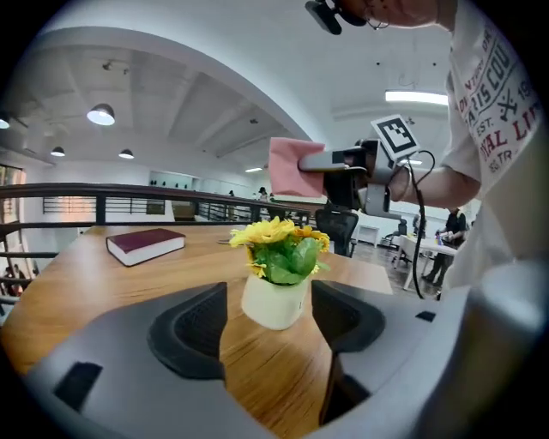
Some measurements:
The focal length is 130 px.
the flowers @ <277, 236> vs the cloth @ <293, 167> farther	cloth
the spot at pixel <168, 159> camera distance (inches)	170.3
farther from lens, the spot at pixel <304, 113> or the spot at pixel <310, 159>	spot at pixel <304, 113>
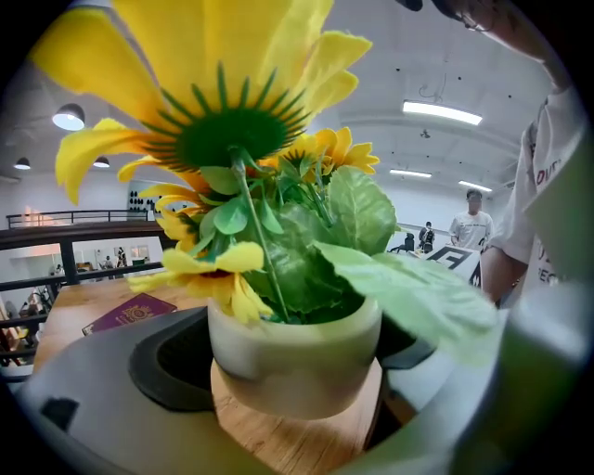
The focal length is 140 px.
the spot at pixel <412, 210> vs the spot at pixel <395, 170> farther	spot at pixel <412, 210>
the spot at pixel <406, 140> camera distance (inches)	100.1
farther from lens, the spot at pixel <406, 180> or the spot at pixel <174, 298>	spot at pixel <406, 180>
